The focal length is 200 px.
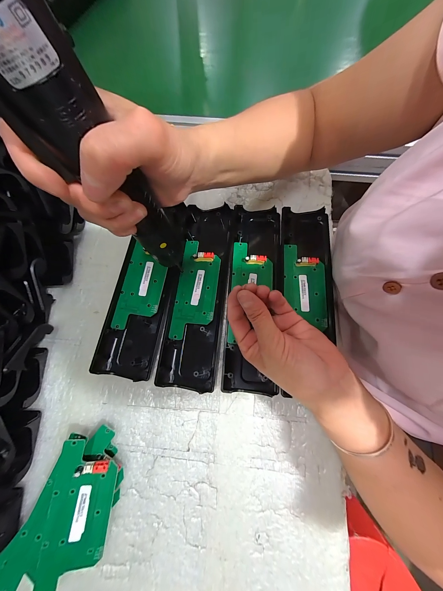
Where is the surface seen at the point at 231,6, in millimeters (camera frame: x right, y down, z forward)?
(28, -797, 559)

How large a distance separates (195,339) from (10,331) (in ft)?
0.662

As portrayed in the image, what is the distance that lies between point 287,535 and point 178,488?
12.2cm

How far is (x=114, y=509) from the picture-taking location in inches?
8.66

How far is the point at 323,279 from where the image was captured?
0.880ft

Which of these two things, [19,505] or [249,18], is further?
[249,18]

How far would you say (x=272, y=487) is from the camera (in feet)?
0.722

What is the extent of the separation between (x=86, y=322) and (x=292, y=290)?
27.9 centimetres

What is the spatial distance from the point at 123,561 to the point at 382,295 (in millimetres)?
363

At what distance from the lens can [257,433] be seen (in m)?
0.237

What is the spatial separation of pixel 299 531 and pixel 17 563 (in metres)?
0.276

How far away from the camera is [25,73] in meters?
0.075

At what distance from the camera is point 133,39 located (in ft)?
1.922

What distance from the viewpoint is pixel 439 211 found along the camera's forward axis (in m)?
0.127

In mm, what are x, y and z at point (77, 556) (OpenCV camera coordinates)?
(-140, 254, 198)

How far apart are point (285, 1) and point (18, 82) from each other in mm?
920

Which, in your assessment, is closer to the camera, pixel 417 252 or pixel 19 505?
pixel 417 252

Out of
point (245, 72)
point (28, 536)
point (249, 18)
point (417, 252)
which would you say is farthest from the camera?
point (245, 72)

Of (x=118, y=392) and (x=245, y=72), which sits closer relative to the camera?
(x=118, y=392)

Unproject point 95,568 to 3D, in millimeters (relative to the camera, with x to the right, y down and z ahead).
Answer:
(-128, 278, 206)

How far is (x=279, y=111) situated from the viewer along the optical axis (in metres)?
0.221

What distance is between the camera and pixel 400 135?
19.9 centimetres

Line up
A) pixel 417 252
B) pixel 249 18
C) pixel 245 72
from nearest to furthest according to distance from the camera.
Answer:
1. pixel 417 252
2. pixel 249 18
3. pixel 245 72
